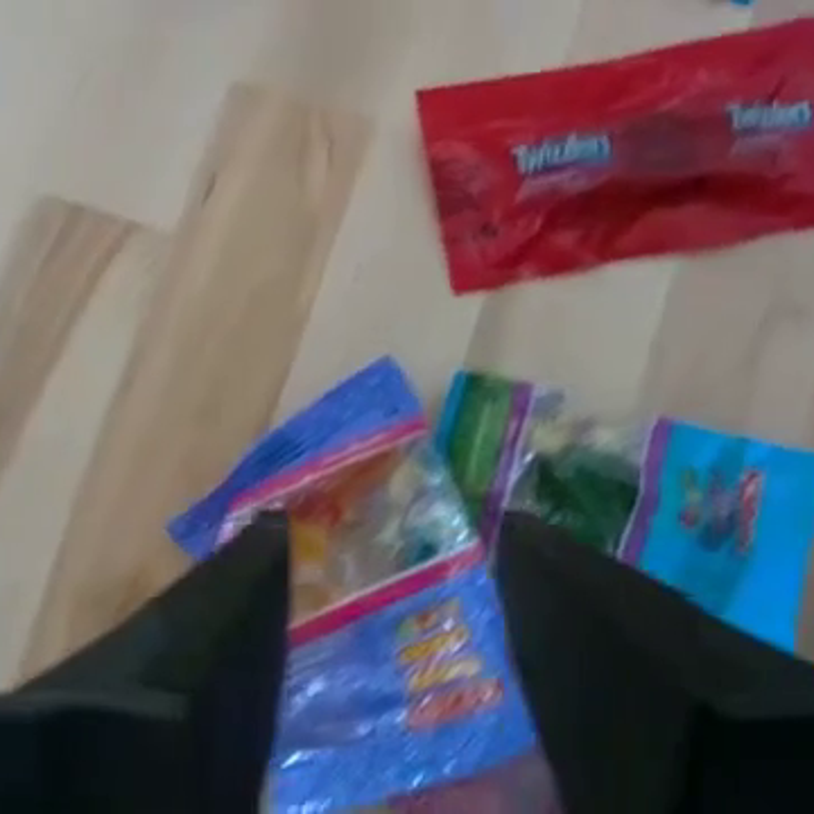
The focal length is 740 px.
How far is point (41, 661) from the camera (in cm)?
19.4
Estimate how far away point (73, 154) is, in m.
0.21
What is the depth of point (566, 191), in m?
0.19
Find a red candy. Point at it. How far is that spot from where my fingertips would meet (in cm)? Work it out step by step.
Where the fingertips would meet: at (397, 541), depth ≈ 11.0 cm
Red candy: at (663, 150), depth ≈ 19.1 cm
Ahead = object depth - fingertip depth = 19.1 - 11.0 = 8.1 cm
Right of the fingertips ≈ 7.8 cm
Down from the fingertips ≈ -8.8 cm
Straight-line distance = √(ahead² + right² + down²) = √(8.1² + 7.8² + (-8.8)²) = 14.3 cm
